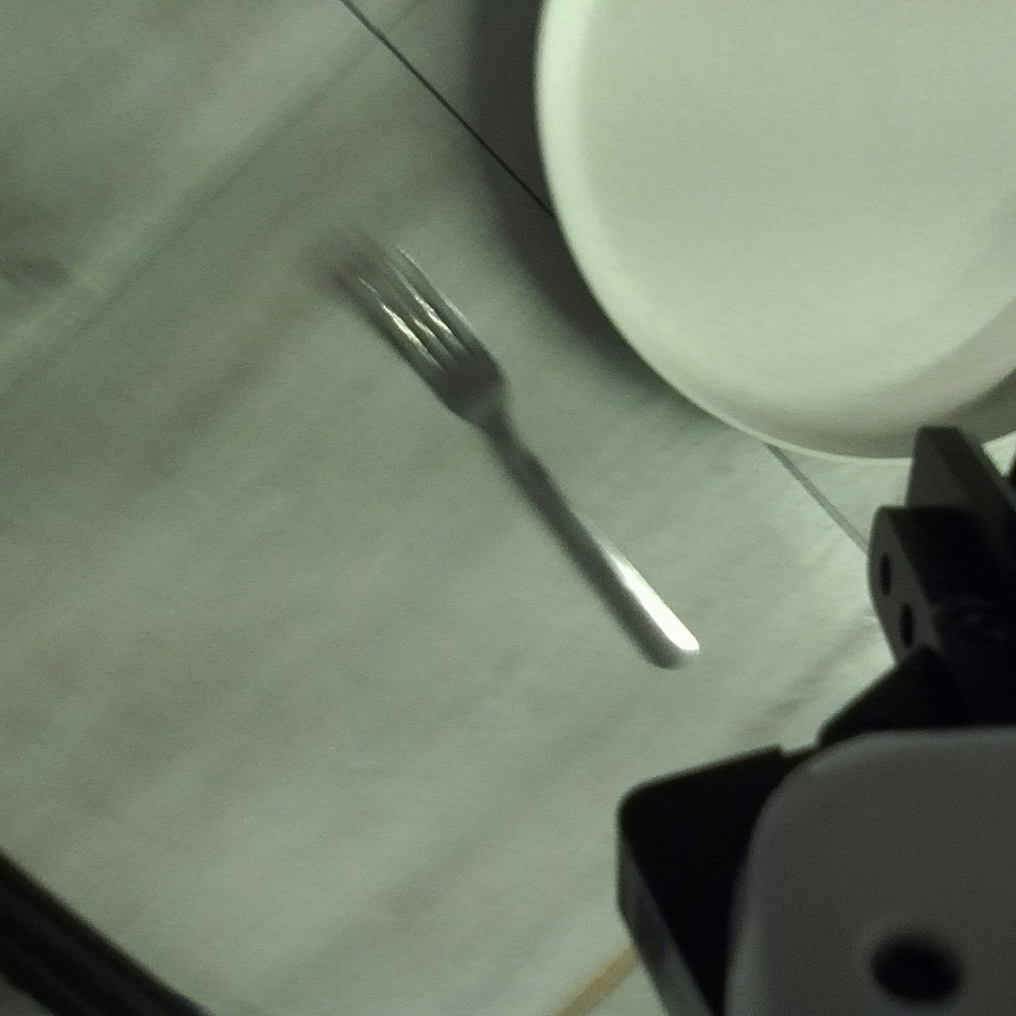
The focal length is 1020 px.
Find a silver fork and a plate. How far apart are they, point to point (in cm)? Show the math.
Silver fork: at (421, 323), depth: about 35.3 cm
Plate: at (835, 164), depth: about 36.9 cm
Gap across the image: about 15.9 cm
Depth gap = 36.9 - 35.3 = 1.6 cm
Total distance = sqrt(gap across the image^2 + depth gap^2) = sqrt(15.9^2 + 1.6^2) = 16.0 cm
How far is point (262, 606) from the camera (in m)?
0.358
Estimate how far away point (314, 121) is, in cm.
34.3
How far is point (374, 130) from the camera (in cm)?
34.6
